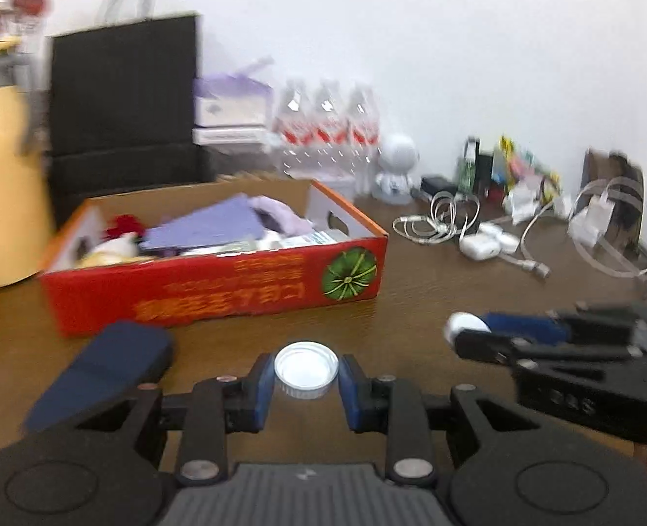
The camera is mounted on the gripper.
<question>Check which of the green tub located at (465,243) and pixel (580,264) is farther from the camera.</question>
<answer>I don't see any green tub in this image.</answer>
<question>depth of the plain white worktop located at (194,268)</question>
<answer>I can't find the plain white worktop in this picture.</answer>
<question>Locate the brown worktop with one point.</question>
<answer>(433,289)</answer>
